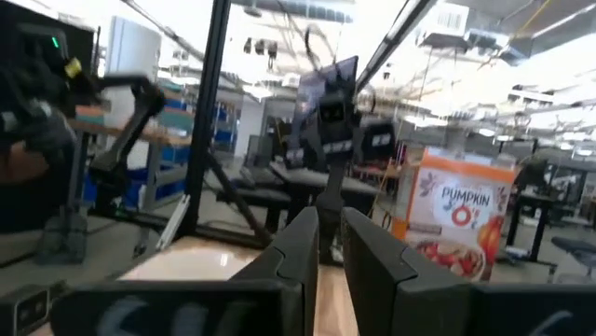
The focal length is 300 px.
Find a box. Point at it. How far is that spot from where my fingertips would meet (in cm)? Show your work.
Where the fingertips would meet: at (330, 222), depth: about 10.9 cm
Box: at (453, 185), depth: about 59.3 cm
Ahead = object depth - fingertip depth = 59.3 - 10.9 = 48.4 cm
Right of the fingertips: about 29.0 cm
Down from the fingertips: about 0.9 cm
Total distance = sqrt(ahead^2 + right^2 + down^2) = sqrt(48.4^2 + 29.0^2 + 0.9^2) = 56.4 cm
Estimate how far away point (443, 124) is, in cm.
507.3
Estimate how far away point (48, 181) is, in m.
2.760
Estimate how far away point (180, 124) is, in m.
3.058
